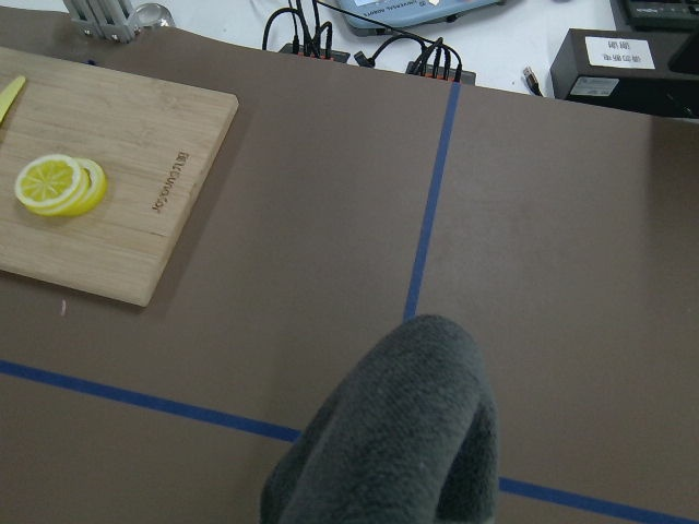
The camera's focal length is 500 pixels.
Say the depth of point <109, 239>. No need to be exact. -> Its depth is about 46 cm.
Say the depth of point <260, 350>. No need to be exact. -> Its depth is about 43 cm.
Say the depth of point <189, 156>. No need to be exact. -> Its depth is about 50 cm.
Say the depth of point <588, 167>. No need to be exact. -> Its depth is about 51 cm.
Say the depth of point <75, 142>. No need to be exact. -> Its depth is about 50 cm.
